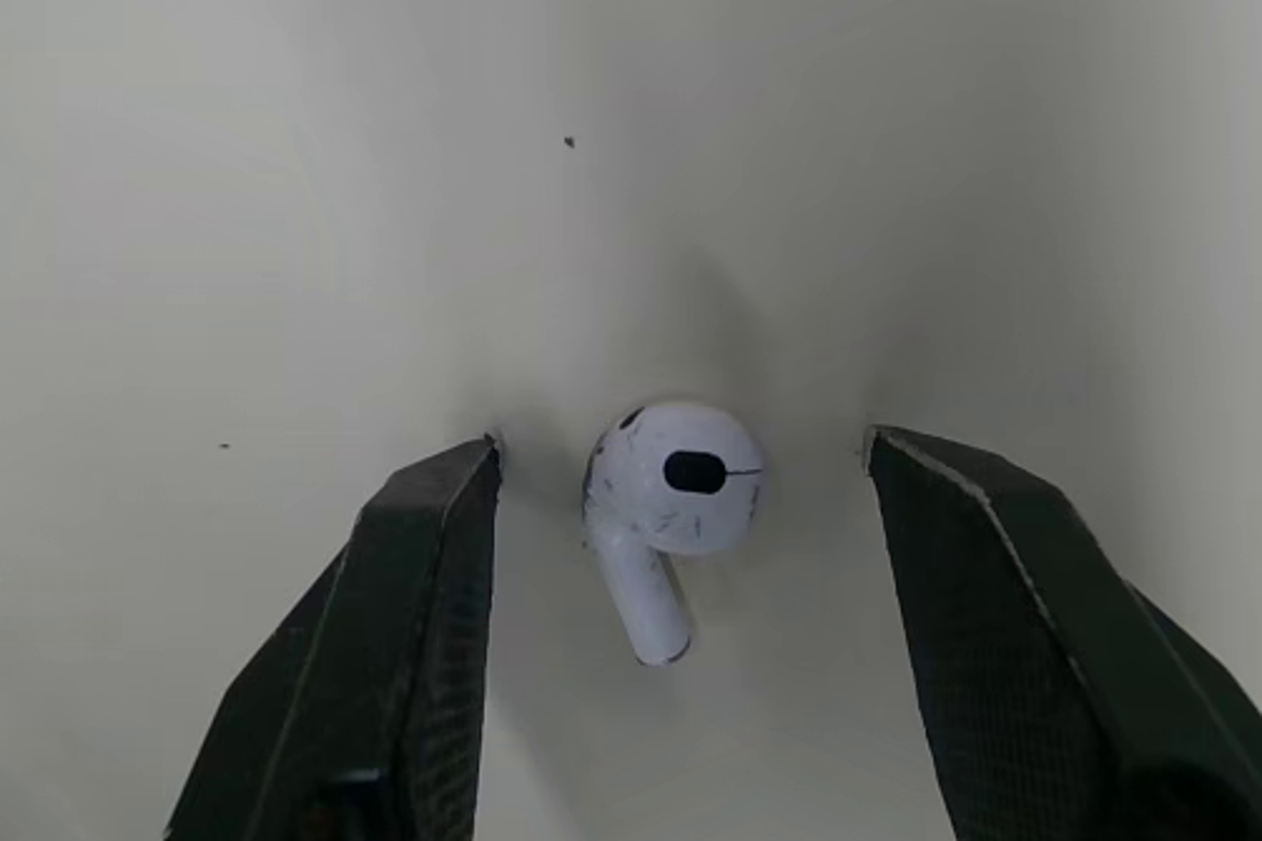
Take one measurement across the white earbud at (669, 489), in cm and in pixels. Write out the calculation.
Real size ≈ 2.3 cm
Edge pixels: (614, 604), (709, 407)
Size in pixels = √((709 − 614)² + (604 − 407)²) = 219 px
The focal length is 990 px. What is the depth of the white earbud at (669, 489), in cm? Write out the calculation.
Distance = focal length × real size / size in pixels = 990 × 2.3 / 219 = 10.4 cm
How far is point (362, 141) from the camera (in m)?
0.090
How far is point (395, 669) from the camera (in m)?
0.066
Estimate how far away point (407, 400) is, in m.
0.098
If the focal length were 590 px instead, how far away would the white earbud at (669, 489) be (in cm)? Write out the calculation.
Distance = focal length × real size / size in pixels = 590 × 2.3 / 219 = 6.2 cm
